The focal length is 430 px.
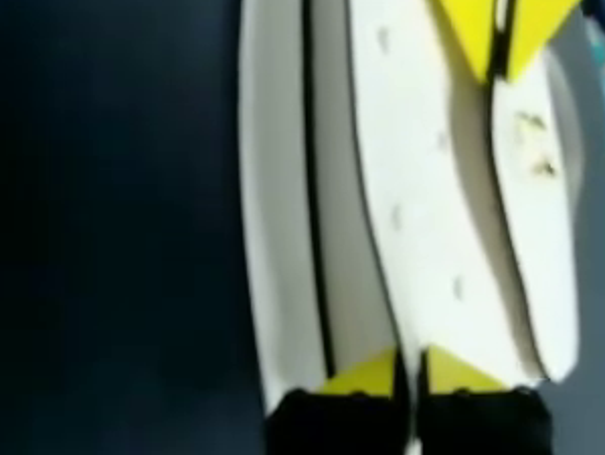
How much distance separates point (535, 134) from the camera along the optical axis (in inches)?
5.69

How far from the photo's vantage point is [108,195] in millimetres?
117

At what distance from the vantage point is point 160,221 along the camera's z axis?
12.5 cm

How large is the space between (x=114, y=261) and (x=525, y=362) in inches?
5.49

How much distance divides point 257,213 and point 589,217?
306 millimetres

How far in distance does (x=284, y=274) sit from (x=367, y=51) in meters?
0.074

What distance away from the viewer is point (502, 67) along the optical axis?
0.414 ft

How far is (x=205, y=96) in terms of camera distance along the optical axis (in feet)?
0.442

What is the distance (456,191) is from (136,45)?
112mm

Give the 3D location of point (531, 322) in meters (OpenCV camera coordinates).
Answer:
(0.078, 0.035, 0.134)

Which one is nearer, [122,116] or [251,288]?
[122,116]

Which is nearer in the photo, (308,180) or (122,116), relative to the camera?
(122,116)

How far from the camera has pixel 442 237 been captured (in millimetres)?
124

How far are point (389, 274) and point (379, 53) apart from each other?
61mm

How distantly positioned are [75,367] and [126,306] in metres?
0.025

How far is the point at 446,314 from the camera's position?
0.402 ft

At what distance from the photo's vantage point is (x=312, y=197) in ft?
0.475

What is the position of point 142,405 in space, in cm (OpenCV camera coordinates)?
(-5.0, 5.3, 11.6)

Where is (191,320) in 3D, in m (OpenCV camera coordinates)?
(-0.035, 0.028, 0.128)

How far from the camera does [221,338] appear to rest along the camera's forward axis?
0.133m
